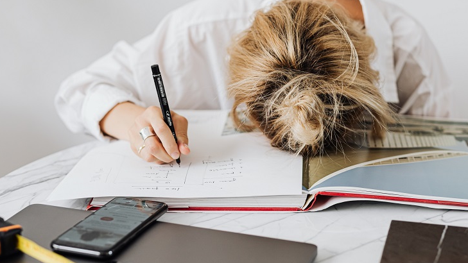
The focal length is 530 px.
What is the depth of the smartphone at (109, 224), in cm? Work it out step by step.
Opposite edges: (51, 247), (167, 206)
Actual size across the line of sight ≈ 13.9 cm
Size in the image = √((167 - 51)² + (247 - 206)²) = 123 px
Distance = focal length · actual size / size in the image = 530 · 13.9 / 123 = 59.9 cm
